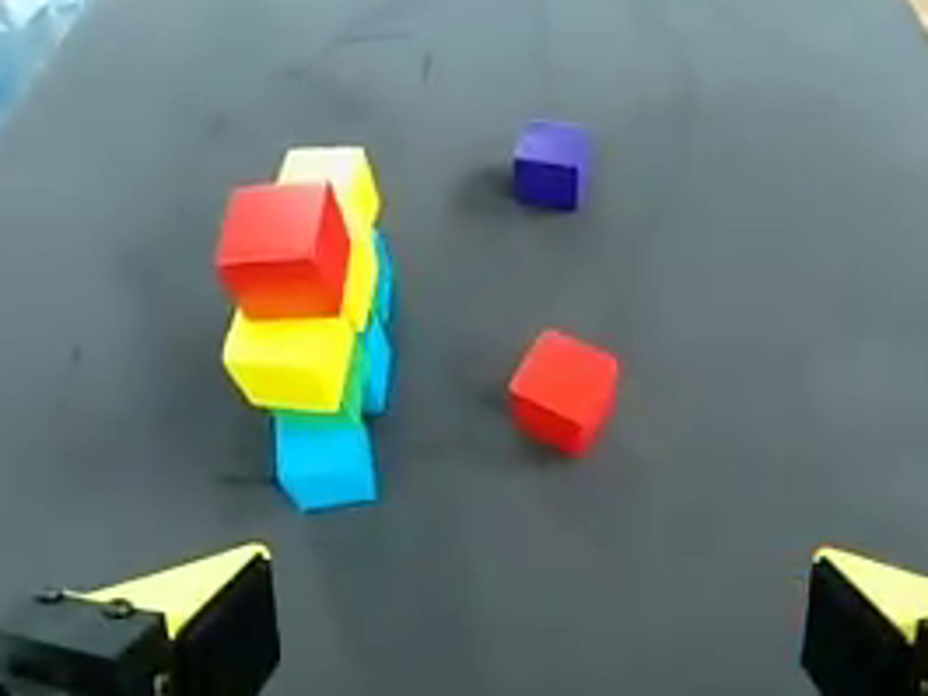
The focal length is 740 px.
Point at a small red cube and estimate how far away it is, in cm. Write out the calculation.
Pixel: (562, 382)
Edges: (521, 371), (608, 415)
Span in the image = sqrt((608 - 521)**2 + (415 - 371)**2) = 97 px
Actual span ~ 3.6 cm
Distance from the camera = focal length * actual span / span in the image = 740 * 3.6 / 97 = 27.5 cm
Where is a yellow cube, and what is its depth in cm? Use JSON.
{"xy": [288, 361], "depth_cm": 20.7}
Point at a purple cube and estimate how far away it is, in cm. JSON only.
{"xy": [555, 152], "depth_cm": 33.9}
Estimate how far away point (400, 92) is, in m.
0.420
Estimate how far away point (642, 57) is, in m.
0.431
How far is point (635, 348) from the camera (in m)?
0.309
